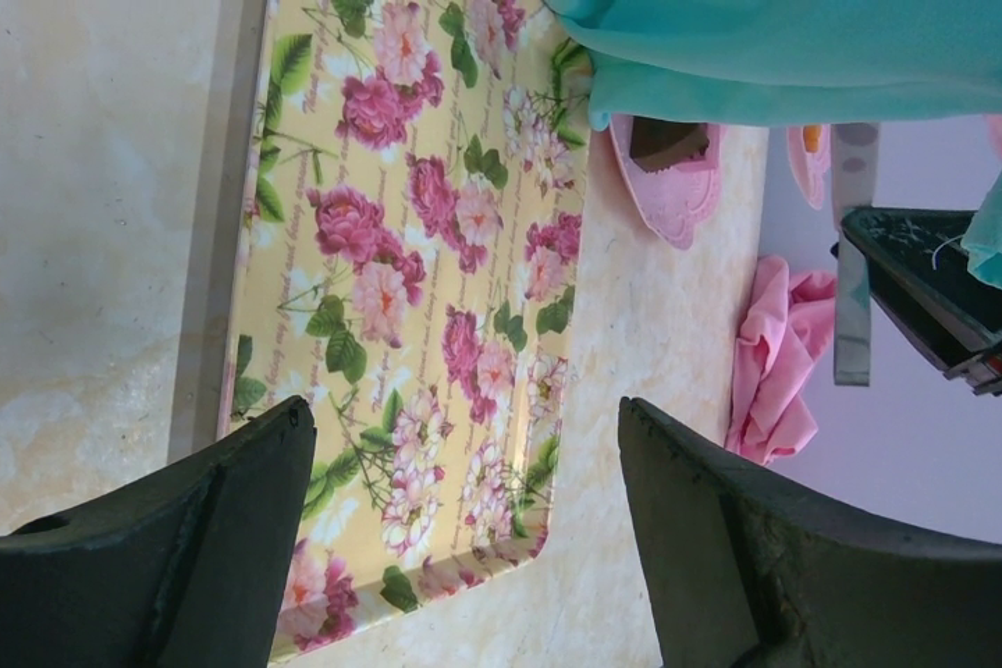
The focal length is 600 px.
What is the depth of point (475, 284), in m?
0.296
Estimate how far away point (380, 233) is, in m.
0.246
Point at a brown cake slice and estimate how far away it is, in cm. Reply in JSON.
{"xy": [670, 142], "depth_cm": 41.4}
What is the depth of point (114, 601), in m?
0.065
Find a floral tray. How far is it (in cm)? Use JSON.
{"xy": [412, 208], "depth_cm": 25.8}
